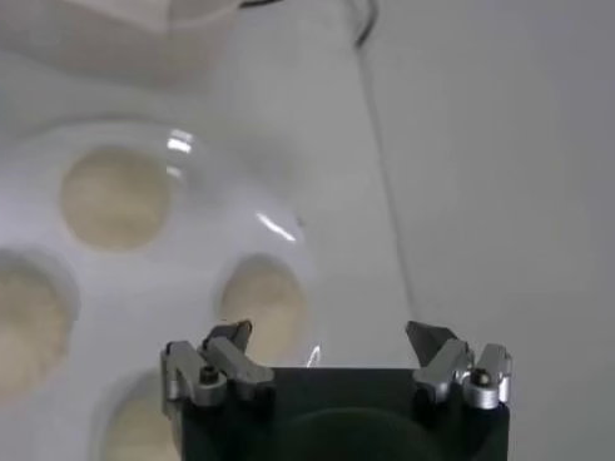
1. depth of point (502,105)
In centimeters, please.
44.1 cm
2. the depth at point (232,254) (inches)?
14.6 in
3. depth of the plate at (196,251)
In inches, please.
14.0 in
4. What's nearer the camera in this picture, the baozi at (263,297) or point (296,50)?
the baozi at (263,297)
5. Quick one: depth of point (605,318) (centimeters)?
36.7 cm
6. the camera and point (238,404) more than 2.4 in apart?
yes
